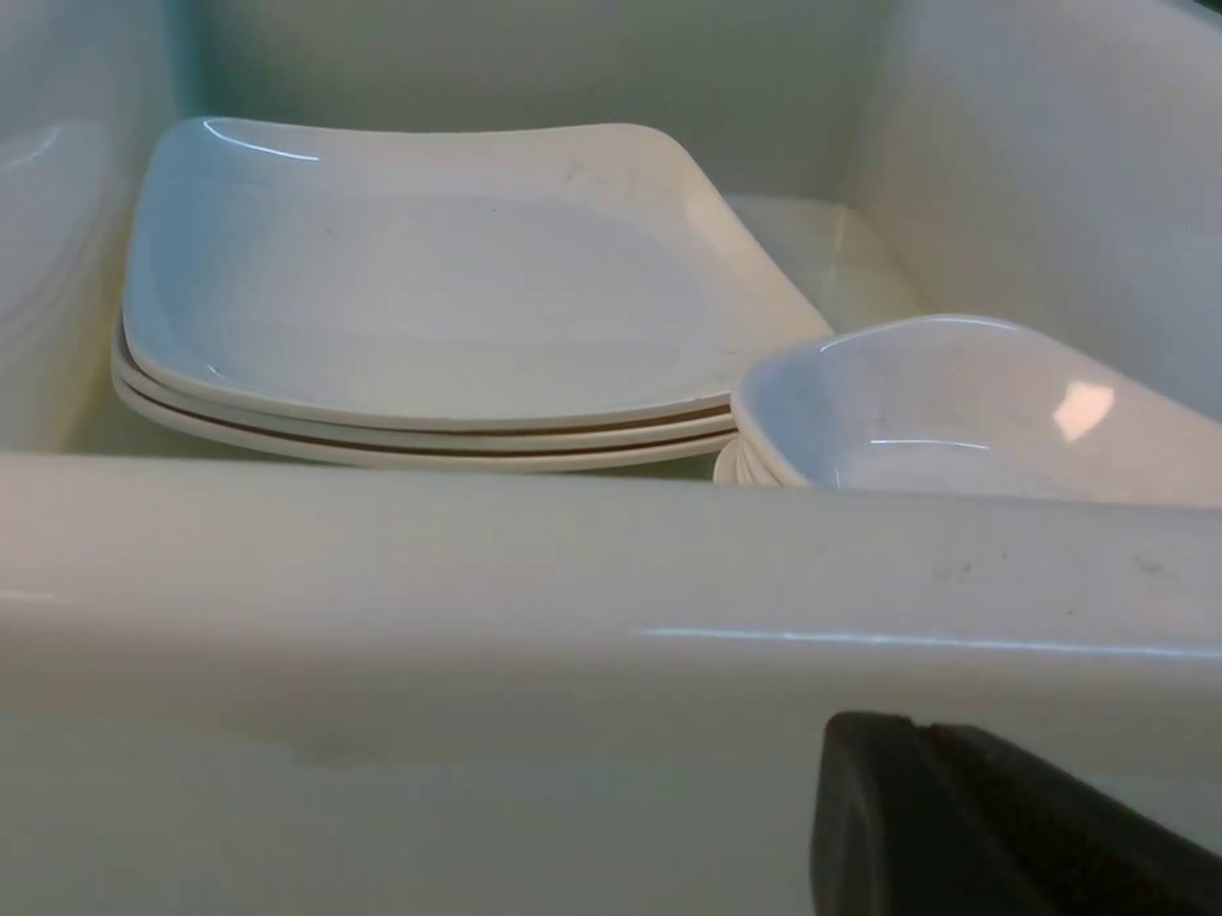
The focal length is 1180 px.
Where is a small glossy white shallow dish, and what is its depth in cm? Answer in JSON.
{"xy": [933, 403], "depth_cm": 34.2}
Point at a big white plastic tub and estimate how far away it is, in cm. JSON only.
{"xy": [68, 694], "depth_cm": 12.9}
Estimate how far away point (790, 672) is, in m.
0.12
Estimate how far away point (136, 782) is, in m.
0.15
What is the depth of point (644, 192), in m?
0.51
